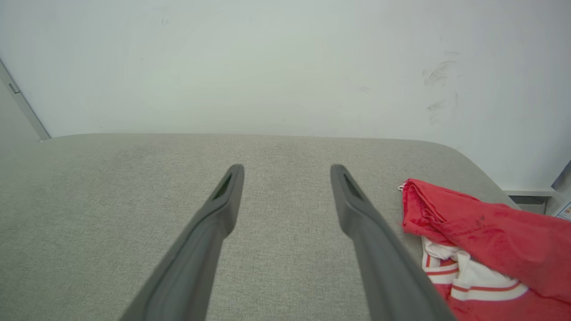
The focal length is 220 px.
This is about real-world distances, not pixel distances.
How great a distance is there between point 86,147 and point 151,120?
264 mm

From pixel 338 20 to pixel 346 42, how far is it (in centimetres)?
5.7

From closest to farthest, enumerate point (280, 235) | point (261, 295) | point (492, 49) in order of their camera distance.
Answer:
point (261, 295) < point (280, 235) < point (492, 49)

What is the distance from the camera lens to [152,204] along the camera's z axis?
0.324 m

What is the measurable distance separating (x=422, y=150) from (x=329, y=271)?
36.2 cm

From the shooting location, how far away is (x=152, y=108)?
0.717 m

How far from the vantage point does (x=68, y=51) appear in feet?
2.123

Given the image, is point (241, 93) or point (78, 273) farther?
point (241, 93)

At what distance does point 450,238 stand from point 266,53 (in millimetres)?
566

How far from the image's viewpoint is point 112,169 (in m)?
0.408

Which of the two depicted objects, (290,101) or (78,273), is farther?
(290,101)

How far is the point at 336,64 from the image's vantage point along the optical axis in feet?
1.927

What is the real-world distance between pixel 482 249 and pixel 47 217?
57.2 centimetres

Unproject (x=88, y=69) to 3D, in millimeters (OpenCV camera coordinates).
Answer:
(-634, -289, 674)

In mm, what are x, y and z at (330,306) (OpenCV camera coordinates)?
(46, 148, 214)

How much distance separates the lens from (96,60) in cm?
65.5

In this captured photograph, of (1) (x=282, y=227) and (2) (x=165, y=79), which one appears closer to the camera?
(1) (x=282, y=227)

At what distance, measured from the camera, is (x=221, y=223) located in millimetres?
79

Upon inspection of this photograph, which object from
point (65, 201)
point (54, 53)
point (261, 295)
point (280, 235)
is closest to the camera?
point (261, 295)

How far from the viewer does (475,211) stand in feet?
0.848

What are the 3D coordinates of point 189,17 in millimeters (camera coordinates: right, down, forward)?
(-250, -374, 562)

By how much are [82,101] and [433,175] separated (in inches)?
42.17

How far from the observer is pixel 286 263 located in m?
0.247
